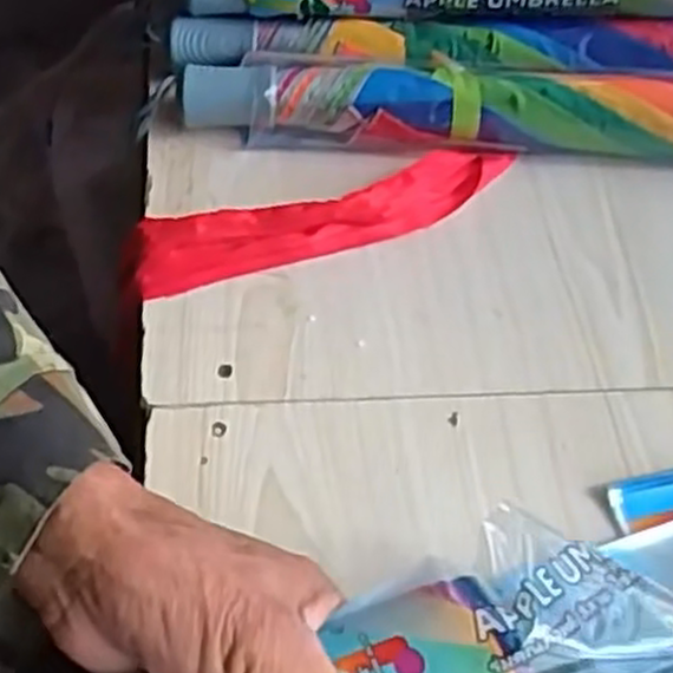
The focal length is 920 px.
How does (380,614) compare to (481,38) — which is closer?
(380,614)

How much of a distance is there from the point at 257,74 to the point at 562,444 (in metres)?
0.26

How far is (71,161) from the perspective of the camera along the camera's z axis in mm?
877

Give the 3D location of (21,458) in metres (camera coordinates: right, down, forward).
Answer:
(-0.115, 0.045, 0.331)

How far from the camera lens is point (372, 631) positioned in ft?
1.13

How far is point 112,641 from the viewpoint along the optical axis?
33.0 cm

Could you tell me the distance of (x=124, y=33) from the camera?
0.90m

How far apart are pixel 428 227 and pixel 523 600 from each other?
23.1 cm

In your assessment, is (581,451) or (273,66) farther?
(273,66)

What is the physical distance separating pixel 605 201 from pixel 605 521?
18.4 centimetres

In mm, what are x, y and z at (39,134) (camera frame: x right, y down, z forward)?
(-299, -204, 885)

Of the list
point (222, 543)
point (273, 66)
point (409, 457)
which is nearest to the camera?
point (222, 543)

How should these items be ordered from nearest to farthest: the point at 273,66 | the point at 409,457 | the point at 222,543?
1. the point at 222,543
2. the point at 409,457
3. the point at 273,66

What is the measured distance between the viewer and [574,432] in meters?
0.47

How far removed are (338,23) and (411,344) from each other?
0.20 metres

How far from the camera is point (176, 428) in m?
0.46

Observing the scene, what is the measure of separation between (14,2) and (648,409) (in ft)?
2.47

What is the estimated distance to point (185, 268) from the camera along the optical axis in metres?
0.50

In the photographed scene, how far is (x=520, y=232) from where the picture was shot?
52.8 cm

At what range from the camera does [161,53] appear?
55.4 centimetres

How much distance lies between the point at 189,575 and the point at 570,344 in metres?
0.26

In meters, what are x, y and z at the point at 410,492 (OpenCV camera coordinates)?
(0.033, 0.072, 0.454)
